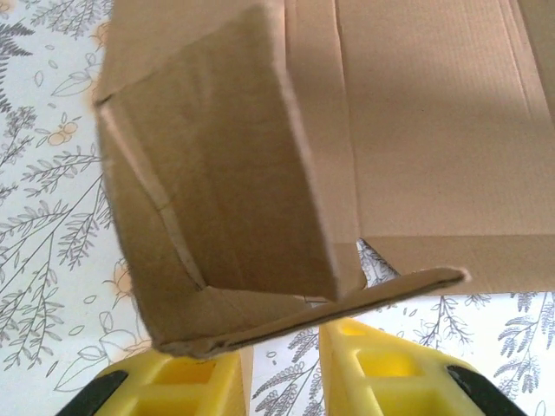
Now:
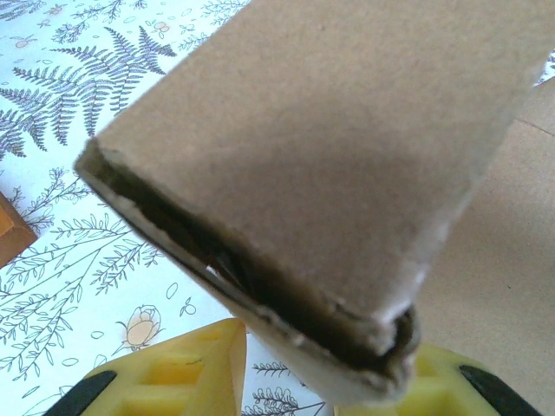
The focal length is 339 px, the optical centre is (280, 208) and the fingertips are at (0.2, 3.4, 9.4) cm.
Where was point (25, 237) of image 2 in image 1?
out of view
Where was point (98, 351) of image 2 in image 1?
[98, 311]
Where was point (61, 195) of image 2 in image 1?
out of view
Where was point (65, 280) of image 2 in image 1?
[32, 271]
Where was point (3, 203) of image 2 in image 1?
out of view
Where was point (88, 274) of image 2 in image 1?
[52, 257]
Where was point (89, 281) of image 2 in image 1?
[57, 262]
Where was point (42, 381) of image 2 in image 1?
[57, 357]
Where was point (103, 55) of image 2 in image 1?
out of view
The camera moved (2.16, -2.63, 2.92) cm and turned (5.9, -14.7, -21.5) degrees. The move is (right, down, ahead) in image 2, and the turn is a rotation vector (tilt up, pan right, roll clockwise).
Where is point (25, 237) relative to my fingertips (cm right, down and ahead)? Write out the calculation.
Same point in image 1: out of view, so can't triangulate
Depth by eye ≈ 17.9 cm
Right of the camera ≈ -13.7 cm
Down from the camera ≈ 1.6 cm
Offset = (right, down, depth) - fingertips = (-13.7, 1.6, 17.9) - (0.2, 3.4, 9.4) = (-13.9, -1.8, 8.5) cm
Between the fingers? no
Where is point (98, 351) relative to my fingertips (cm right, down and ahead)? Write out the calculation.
Same point in image 1: (98, 311)
Lens distortion: small
With the camera's turn undone = (98, 311) rotated by (-5.9, 14.7, 21.5) degrees = (166, 283)
Disparity in x = 166 - 98 = 68 px
Pixels from centre = 166 - 280 = -114 px
Depth = (focal length · move right - pixels from centre · move ahead) / disparity = (339 · 2.16 - (-114) · 2.92) / 68 = (732.24 - (-332.88)) / 68 = 1065.12 / 68 = 15.7 cm
Right of the camera ≈ -8.6 cm
Down from the camera ≈ 6.7 cm
Offset = (right, down, depth) - fingertips = (-8.6, 6.7, 15.7) - (0.2, 3.4, 9.4) = (-8.8, 3.3, 6.3) cm
Between the fingers? no
